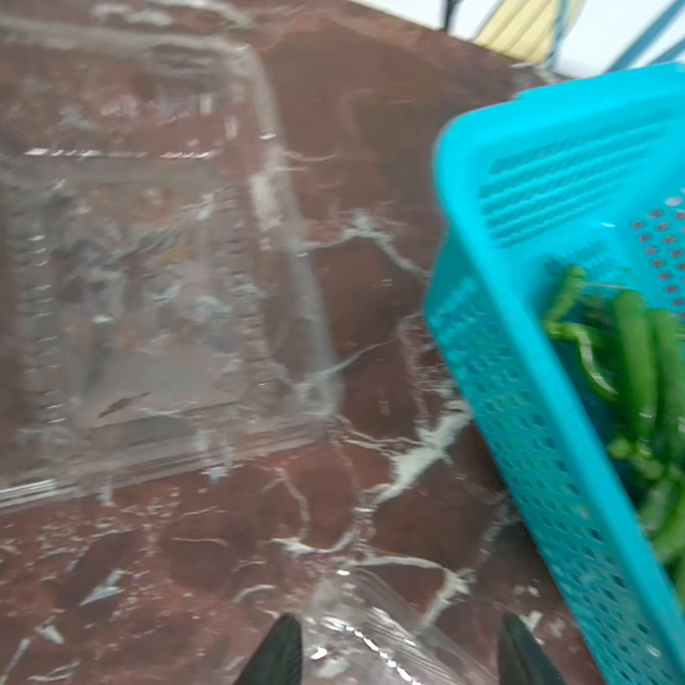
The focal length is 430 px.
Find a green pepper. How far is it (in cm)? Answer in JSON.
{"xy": [627, 302], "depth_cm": 27.8}
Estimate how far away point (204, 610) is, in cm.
19.4
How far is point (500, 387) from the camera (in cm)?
20.8
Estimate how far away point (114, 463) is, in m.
0.193
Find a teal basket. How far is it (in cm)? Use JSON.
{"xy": [632, 175], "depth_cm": 31.4}
